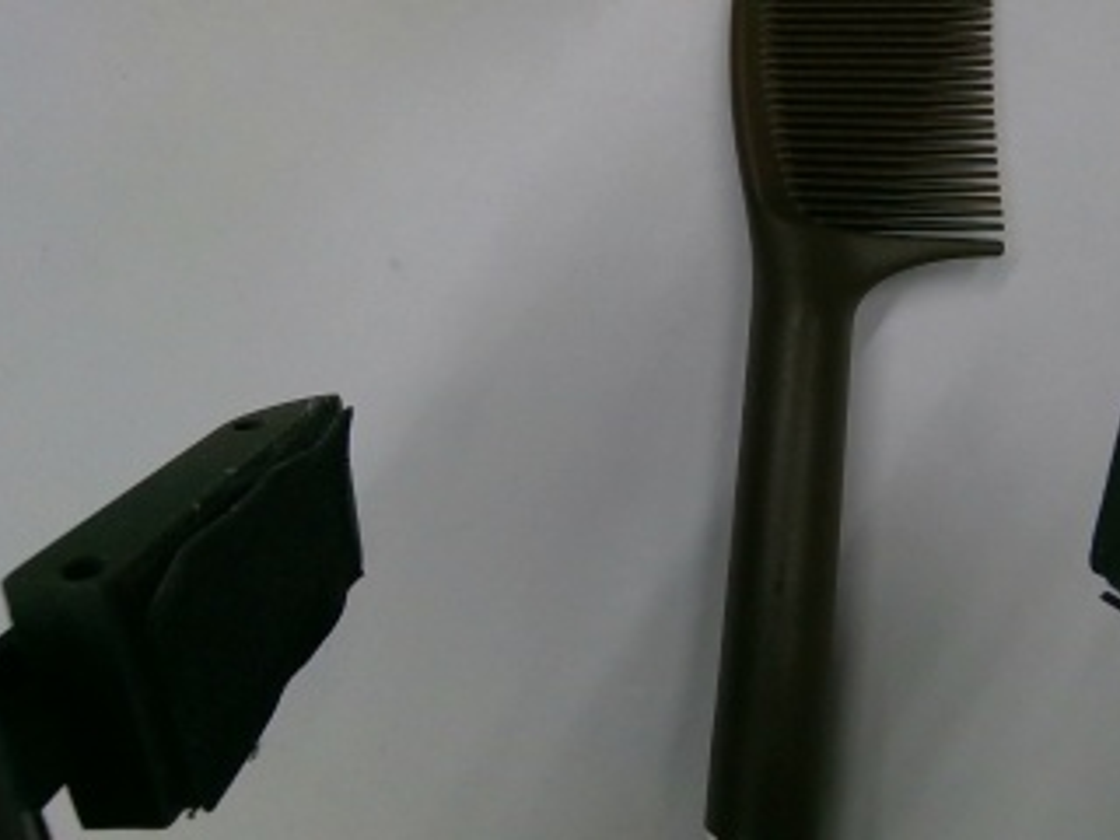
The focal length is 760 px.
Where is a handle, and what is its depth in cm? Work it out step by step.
Location: (789, 498)
Opposite edges: (732, 557), (833, 566)
Span in pixels = sqrt((833 - 732)**2 + (566 - 557)**2) = 101 px
Real span ~ 1.7 cm
Depth = focal length * real span / span in pixels = 760 * 1.7 / 101 = 12.8 cm
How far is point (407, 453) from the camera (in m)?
0.16
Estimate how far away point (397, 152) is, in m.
0.17
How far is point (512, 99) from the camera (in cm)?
17.1
